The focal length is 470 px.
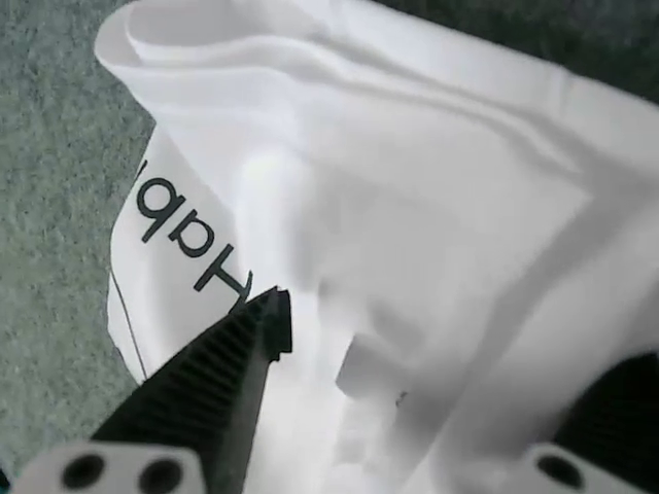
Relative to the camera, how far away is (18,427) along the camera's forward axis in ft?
0.858

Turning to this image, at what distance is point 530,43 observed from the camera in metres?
0.104

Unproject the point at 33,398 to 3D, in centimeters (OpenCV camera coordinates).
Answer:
(-15.3, 8.4, 24.7)

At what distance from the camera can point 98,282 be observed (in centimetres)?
20.0

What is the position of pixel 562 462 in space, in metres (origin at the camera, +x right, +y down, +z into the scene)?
(0.036, 0.033, 0.070)

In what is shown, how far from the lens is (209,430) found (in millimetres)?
86

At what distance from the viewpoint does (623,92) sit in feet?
0.316

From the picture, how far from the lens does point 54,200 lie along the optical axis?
207mm

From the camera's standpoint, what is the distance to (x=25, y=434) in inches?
10.20

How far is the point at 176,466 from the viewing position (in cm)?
7.3

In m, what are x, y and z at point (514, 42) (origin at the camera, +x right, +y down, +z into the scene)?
(0.043, -0.044, 0.106)

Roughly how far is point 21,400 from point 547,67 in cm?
29.0

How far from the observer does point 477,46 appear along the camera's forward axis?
11.0 cm
